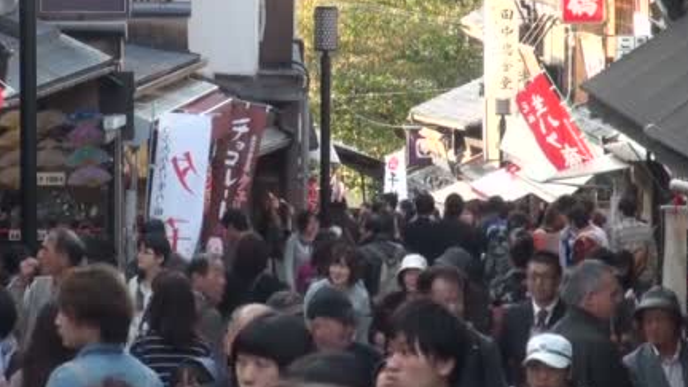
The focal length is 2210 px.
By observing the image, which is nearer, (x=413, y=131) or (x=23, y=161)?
(x=23, y=161)

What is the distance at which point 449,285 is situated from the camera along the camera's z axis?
1178 centimetres

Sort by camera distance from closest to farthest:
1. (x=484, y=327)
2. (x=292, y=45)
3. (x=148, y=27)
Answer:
(x=484, y=327)
(x=148, y=27)
(x=292, y=45)

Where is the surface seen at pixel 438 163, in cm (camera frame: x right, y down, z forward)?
(255, -81, 5943)

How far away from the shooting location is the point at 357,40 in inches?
2395

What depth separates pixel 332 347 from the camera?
894 centimetres

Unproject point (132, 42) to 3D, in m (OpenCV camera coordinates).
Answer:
(-2.97, -2.13, 31.07)

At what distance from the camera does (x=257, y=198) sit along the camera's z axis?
37.5 metres

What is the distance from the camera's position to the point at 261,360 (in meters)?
7.02

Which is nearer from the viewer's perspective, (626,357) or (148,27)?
(626,357)

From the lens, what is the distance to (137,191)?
26.9 meters

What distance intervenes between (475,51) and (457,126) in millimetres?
8506

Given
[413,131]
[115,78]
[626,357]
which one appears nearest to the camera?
[626,357]

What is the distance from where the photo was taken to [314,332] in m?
8.96

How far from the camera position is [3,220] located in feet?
72.3

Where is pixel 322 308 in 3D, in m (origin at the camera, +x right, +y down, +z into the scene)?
(-0.09, 0.47, 9.04)

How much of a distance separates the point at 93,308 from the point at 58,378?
0.98 ft

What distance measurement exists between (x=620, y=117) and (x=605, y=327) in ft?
18.2

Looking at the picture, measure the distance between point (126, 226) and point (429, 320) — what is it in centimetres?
1797

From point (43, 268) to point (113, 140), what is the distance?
10506 millimetres

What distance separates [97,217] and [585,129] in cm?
1604

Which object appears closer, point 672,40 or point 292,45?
point 672,40

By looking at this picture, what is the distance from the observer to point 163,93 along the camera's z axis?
29408 millimetres
